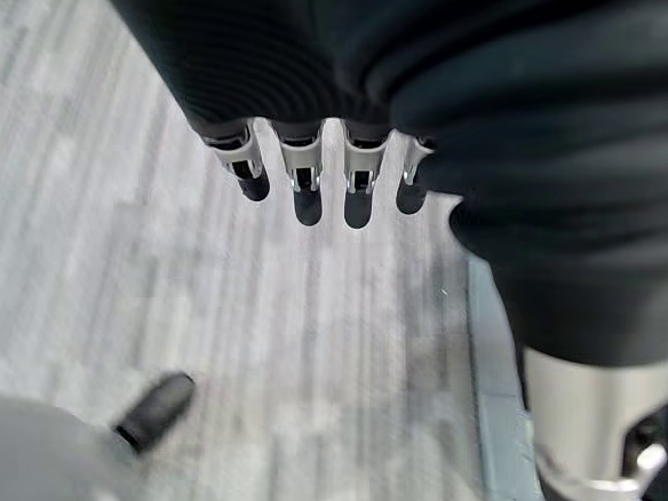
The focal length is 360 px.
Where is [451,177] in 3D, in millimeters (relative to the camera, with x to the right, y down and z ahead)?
(23, -14, 69)

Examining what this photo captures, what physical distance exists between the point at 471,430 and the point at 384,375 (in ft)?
0.56

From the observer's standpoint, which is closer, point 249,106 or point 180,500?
point 249,106

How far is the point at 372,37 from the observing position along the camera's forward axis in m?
0.06

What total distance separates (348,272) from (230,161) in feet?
1.67

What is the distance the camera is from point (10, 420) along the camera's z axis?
20.9 centimetres

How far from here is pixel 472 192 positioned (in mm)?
67

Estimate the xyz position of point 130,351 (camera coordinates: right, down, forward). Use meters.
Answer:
(-0.307, 0.154, 0.546)

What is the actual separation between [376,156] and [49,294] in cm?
61.6

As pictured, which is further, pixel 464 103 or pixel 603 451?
pixel 603 451

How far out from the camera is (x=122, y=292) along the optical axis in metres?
0.57

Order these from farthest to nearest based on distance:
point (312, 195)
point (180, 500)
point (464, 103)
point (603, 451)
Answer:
point (180, 500) → point (312, 195) → point (603, 451) → point (464, 103)

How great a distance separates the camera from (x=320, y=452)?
1.783 feet

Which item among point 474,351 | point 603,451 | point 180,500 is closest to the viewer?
point 603,451

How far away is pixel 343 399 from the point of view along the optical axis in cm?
57.1

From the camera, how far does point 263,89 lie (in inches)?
3.32

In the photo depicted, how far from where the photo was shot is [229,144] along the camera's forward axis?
12.3 centimetres

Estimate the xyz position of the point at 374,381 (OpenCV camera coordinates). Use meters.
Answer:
(0.068, 0.218, 0.586)

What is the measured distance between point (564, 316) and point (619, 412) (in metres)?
0.03

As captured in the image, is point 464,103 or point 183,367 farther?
point 183,367

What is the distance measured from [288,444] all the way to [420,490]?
218 mm

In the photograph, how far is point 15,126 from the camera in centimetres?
63.0
